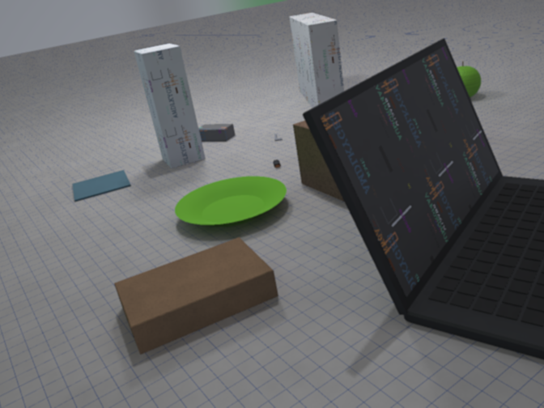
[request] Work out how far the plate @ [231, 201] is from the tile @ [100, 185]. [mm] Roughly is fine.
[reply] 288 mm
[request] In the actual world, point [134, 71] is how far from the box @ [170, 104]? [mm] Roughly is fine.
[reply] 1461 mm
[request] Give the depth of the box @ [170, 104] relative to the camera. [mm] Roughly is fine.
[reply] 891 mm
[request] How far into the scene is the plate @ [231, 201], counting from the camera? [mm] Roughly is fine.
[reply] 738 mm
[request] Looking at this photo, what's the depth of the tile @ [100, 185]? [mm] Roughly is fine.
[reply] 895 mm
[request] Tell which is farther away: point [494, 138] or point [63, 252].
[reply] point [494, 138]
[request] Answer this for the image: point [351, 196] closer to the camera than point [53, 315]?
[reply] yep
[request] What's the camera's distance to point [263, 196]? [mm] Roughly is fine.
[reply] 729 mm
